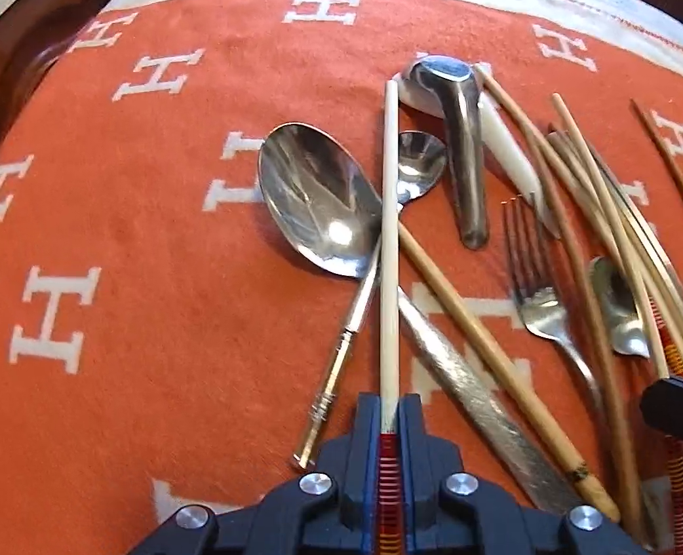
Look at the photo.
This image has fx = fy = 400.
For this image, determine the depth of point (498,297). About 0.146m from the camera.
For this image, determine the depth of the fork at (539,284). About 0.148m from the camera.
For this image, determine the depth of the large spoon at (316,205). About 0.147m from the camera.
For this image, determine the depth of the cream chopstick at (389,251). About 0.143m from the camera.
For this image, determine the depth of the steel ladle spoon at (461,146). About 0.159m from the camera.
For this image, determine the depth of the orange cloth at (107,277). About 0.148m from the camera.
